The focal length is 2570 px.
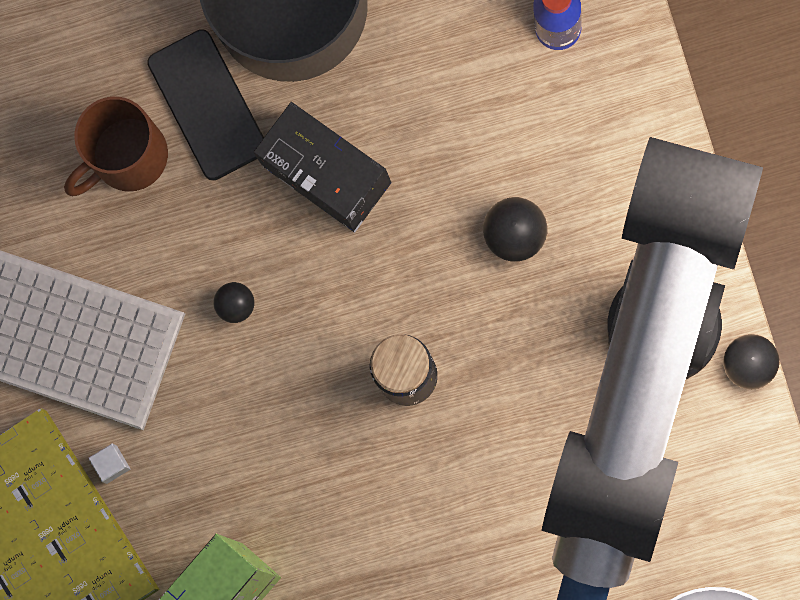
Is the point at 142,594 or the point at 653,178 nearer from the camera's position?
the point at 653,178

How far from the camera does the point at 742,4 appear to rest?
347.4cm

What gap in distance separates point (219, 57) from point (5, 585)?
59.8 centimetres

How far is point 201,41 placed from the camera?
8.959 ft

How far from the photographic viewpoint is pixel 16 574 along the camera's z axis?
8.666ft

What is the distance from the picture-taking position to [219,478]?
8.760 feet

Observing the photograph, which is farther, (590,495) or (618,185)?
(618,185)

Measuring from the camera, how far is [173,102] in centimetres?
272.3

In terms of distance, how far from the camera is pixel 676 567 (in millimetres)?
2622

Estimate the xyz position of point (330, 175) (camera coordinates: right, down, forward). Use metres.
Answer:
(-0.071, -0.127, 2.627)

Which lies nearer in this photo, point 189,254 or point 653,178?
point 653,178

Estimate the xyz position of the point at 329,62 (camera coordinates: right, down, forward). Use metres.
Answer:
(-0.074, -0.249, 2.692)

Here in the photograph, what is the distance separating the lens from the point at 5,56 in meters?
2.753

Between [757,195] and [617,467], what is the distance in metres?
1.345

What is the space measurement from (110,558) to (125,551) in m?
0.017

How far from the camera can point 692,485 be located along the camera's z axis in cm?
263.3

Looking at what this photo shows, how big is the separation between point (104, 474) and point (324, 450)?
0.229 meters
